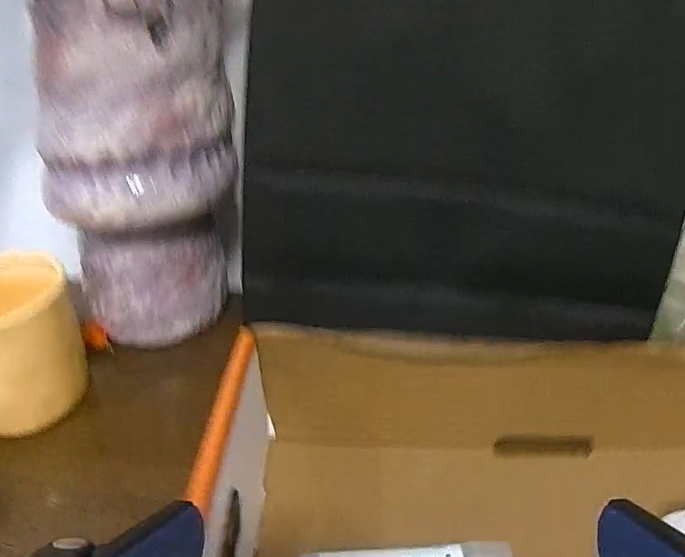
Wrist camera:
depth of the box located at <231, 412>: 253 mm
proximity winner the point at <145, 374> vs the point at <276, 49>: the point at <276, 49>
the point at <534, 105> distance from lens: 309 mm
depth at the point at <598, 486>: 305 mm
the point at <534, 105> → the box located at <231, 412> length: 215 mm
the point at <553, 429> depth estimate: 321 mm
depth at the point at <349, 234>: 354 mm
